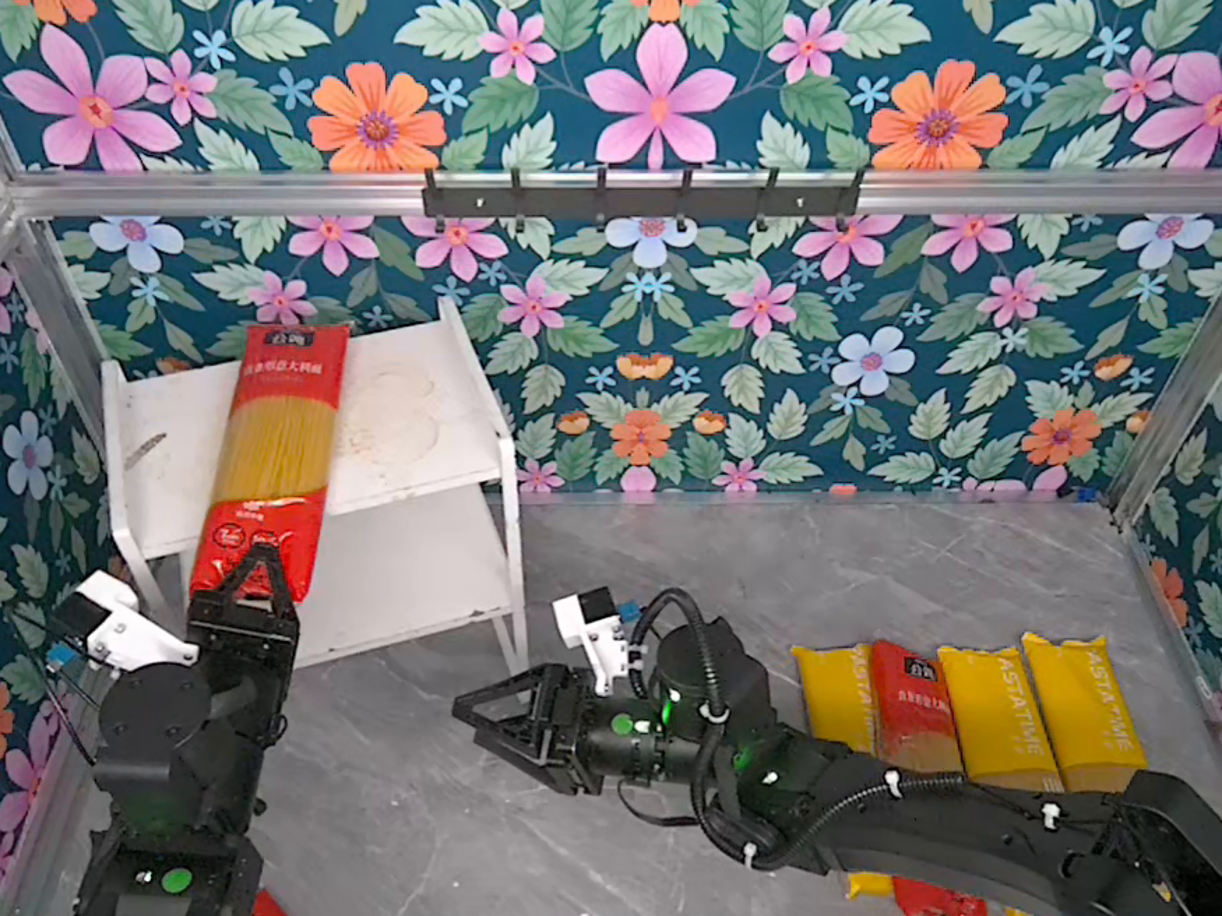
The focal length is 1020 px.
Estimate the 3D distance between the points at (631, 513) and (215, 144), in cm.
58.3
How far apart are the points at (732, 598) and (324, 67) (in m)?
0.656
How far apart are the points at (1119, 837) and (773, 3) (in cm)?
69.2
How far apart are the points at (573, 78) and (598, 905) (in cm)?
72.4
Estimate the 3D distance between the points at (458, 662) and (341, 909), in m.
0.280
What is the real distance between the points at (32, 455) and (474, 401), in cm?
52.7
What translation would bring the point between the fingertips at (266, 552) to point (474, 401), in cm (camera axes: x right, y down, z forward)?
13.7, -12.5, 9.6
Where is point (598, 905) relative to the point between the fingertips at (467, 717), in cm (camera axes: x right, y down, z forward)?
10.0, 18.7, 15.0
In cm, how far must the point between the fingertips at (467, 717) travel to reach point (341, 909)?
28.4
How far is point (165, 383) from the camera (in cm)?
85.2
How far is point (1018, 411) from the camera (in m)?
1.167
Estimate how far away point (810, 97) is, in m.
0.893
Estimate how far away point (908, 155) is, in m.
0.939
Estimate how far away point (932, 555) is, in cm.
117.5
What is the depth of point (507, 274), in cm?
104.0
